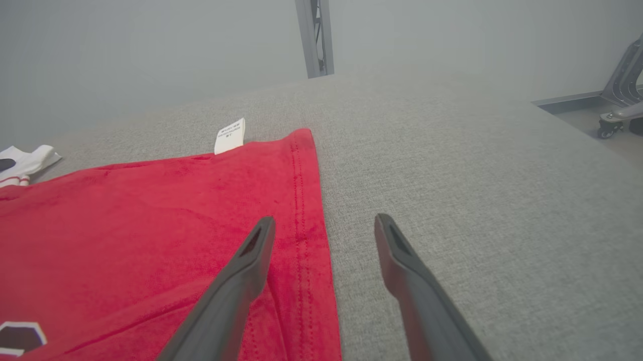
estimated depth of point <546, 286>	120 millimeters
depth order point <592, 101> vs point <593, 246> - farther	Point <592, 101>
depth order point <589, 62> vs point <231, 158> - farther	Point <589, 62>
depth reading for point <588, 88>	799 millimeters
